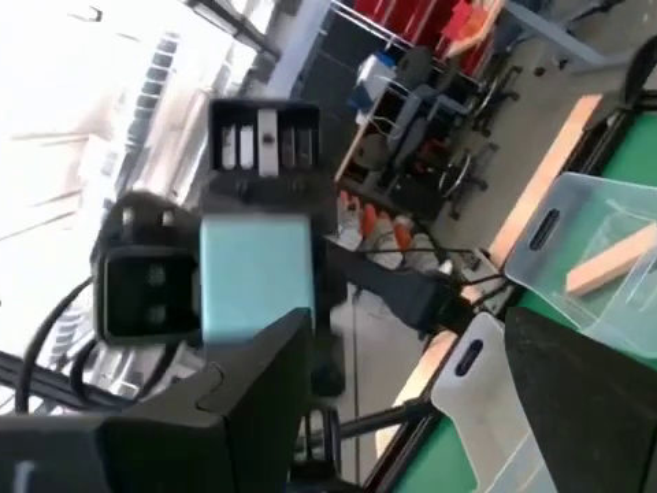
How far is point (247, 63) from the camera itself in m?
4.198

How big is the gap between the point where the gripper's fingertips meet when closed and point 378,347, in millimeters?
3722

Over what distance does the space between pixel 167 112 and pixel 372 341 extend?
2.726m

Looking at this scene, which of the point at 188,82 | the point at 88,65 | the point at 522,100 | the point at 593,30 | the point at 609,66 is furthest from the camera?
the point at 188,82

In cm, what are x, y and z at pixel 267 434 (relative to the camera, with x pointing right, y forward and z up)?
(-1.0, 7.1, -3.0)

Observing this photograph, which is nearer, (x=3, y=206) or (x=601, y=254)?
(x=601, y=254)

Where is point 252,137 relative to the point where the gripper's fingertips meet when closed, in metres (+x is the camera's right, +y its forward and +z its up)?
(-0.055, 0.107, 0.071)

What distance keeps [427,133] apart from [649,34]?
1880mm

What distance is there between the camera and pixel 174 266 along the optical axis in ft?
0.720

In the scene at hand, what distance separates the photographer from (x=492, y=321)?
518mm

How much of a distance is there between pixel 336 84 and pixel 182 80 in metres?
1.348

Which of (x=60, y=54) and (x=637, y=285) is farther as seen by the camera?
(x=60, y=54)

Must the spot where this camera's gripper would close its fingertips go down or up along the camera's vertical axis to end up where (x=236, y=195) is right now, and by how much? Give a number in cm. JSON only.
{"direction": "up", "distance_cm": 4.1}

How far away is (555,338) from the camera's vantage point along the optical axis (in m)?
0.081

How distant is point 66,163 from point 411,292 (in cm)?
397.5

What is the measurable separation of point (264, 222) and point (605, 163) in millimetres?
568

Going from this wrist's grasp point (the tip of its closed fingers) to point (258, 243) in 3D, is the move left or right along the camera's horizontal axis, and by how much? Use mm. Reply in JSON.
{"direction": "left", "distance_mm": 39}

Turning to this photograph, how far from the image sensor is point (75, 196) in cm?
406.2

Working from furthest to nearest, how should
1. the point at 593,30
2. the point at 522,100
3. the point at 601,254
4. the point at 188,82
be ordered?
the point at 188,82 > the point at 522,100 > the point at 593,30 > the point at 601,254

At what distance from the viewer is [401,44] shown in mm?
3749

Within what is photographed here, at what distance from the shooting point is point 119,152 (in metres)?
3.894

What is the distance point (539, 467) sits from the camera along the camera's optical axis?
1.194ft

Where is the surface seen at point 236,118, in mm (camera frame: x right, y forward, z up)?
(-44, 216, 62)

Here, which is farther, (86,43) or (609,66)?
(86,43)

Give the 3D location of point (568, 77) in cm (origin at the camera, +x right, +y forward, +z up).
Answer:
(148.7, 259.8, 104.6)

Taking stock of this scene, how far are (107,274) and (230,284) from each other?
0.112 m

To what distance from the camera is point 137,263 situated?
0.212m
